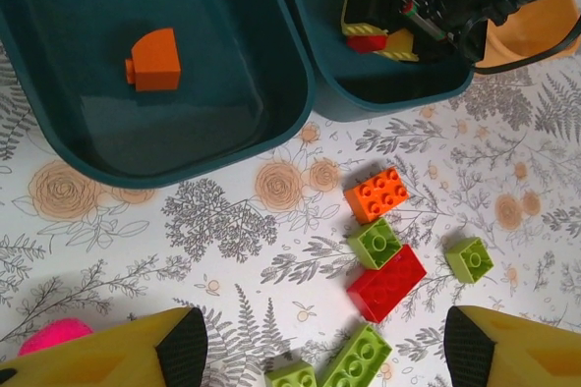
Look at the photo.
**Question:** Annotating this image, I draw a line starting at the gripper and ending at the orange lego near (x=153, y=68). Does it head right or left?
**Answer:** left

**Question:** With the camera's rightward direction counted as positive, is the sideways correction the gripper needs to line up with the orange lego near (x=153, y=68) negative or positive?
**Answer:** negative

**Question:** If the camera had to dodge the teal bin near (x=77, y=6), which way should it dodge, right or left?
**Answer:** right

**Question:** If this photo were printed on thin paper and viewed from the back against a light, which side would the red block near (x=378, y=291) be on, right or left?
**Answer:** left

